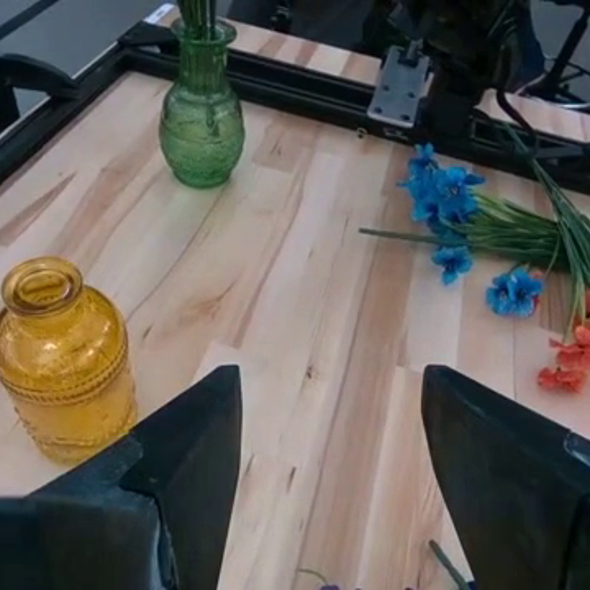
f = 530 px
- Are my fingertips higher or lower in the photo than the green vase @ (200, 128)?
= lower
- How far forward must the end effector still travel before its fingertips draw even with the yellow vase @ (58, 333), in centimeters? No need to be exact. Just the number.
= 13
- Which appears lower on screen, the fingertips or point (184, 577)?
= point (184, 577)
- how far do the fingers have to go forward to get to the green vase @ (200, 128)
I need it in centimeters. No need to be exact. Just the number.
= 37
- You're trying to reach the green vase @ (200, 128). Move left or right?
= left
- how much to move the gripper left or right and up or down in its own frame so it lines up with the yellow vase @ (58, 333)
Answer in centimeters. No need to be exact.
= 11 to the left and 4 down
